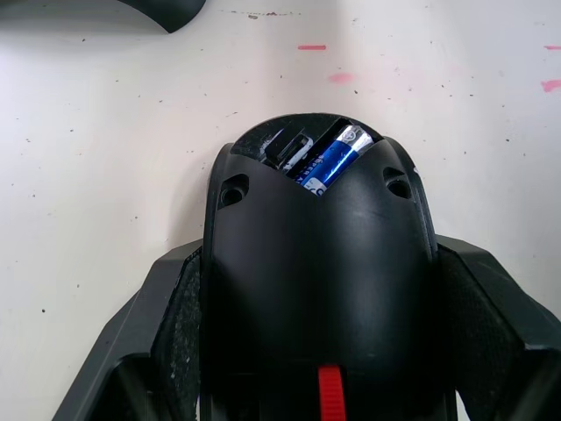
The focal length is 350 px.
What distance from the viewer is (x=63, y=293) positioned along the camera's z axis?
96 mm

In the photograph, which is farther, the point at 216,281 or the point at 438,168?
the point at 438,168

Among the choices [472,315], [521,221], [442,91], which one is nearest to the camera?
[472,315]

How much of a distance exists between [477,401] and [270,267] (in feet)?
0.158

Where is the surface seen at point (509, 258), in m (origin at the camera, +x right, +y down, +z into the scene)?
(0.066, 0.013, 0.100)

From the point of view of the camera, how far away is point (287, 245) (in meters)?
0.079

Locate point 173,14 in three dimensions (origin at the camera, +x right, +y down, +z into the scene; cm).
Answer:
(-4.4, -8.0, 13.8)

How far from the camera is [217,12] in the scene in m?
0.146

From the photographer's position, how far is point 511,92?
126 millimetres

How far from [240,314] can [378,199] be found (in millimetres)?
42

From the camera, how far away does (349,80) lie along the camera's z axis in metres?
0.130

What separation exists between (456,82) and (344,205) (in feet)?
0.273

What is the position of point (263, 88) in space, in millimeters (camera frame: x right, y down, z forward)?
(-7, -46, 128)

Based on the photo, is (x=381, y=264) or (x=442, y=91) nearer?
(x=381, y=264)

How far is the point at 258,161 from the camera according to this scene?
0.092 metres

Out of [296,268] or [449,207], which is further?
[449,207]

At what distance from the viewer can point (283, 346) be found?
7.2 cm

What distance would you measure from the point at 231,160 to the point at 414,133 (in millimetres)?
65

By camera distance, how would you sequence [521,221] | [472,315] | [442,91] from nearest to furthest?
[472,315] → [521,221] → [442,91]

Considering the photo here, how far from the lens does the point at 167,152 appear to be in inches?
4.56

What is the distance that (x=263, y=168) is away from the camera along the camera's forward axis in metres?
0.090

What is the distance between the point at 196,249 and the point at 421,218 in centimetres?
5.5

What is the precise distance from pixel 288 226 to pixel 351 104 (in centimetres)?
6.5
